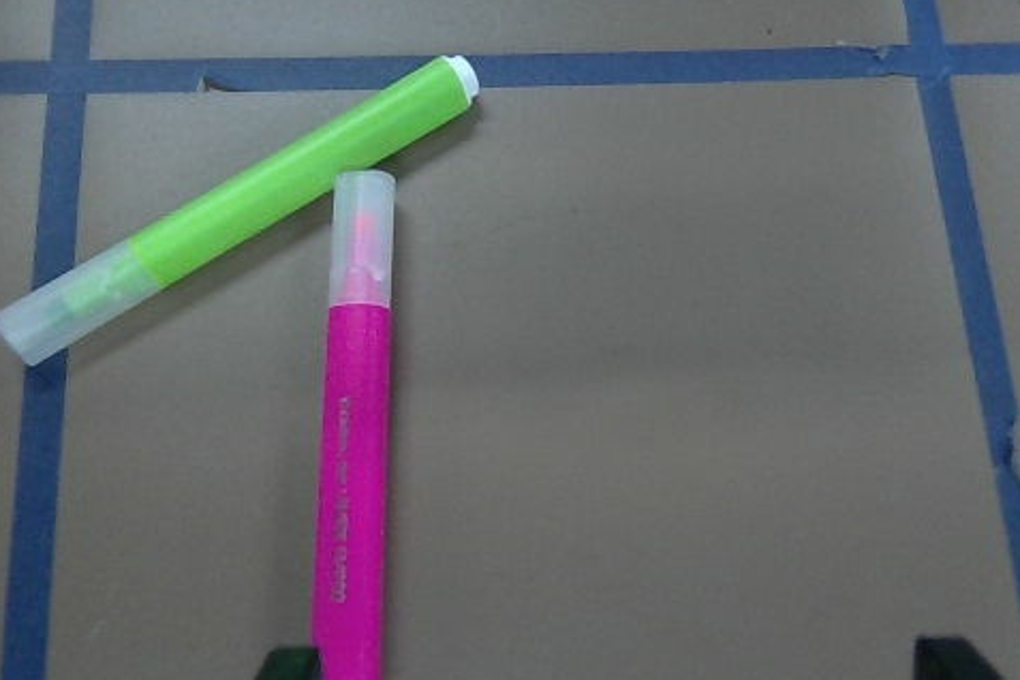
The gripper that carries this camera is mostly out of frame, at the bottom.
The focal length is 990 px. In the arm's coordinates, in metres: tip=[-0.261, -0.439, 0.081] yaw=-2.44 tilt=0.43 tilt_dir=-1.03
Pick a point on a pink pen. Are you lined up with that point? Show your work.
Pink pen: pixel (351, 503)
Spot straight below the gripper: (569, 660)
Error right in the picture ≈ -0.050 m
Error up in the picture ≈ 0.035 m
Picture right, in the arm's axes = (cos(yaw), sin(yaw)) = (cos(-2.44), sin(-2.44)) = (-0.764, -0.645)
Picture up, in the arm's axes = (-sin(yaw), cos(yaw)) = (0.645, -0.764)
Move = error right × picture right + error up × picture up = -0.050 × (-0.764, -0.645) + 0.035 × (0.645, -0.764) = (0.061, 0.006) m
New position = tip + move = (-0.261, -0.439) + (0.061, 0.006) = (-0.200, -0.433) m
Length of the move = √(0.061² + 0.006²) = 0.061 m
Lined up (within 0.02 m)? 0.061 ≥ 0.02, so no
